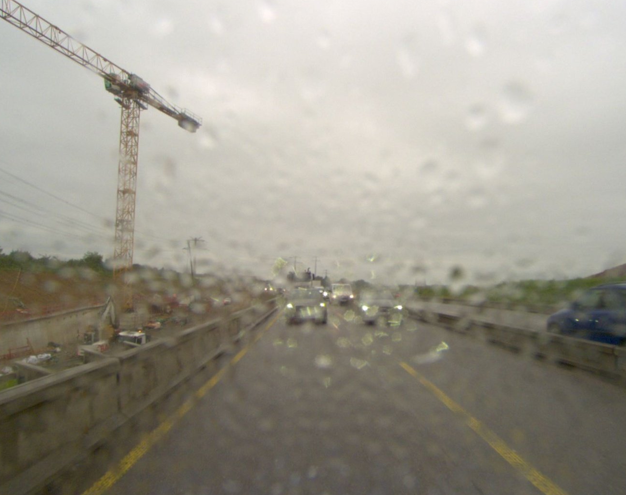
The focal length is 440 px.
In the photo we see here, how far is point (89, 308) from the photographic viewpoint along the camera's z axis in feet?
225

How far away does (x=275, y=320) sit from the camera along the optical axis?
823 inches

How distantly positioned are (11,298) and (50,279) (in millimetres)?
16518

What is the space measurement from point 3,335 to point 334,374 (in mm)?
54440

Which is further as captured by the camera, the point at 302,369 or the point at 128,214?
the point at 128,214

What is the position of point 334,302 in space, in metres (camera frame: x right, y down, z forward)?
(1.81, 4.67, 36.52)

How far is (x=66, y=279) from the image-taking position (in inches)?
3112

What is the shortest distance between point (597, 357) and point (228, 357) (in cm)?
752

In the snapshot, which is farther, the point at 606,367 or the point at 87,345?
the point at 87,345

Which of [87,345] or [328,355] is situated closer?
[328,355]

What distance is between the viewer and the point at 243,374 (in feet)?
27.2

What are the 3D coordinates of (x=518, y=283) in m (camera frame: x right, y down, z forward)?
(20.65, 3.74, 43.85)

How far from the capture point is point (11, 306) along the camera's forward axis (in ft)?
183

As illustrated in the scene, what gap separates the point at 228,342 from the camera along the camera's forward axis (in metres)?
10.9

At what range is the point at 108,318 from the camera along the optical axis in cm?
5436

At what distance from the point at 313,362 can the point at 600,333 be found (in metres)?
5.69

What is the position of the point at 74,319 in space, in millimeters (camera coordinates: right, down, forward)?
(-35156, 10665, 63752)

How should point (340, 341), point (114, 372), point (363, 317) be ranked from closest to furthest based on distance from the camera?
point (114, 372), point (340, 341), point (363, 317)

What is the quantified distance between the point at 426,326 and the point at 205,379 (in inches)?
433

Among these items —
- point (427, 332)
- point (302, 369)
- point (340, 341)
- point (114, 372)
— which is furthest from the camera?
point (427, 332)

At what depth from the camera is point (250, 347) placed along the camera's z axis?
1200 cm

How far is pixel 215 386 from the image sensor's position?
23.8 ft

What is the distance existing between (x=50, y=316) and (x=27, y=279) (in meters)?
14.4
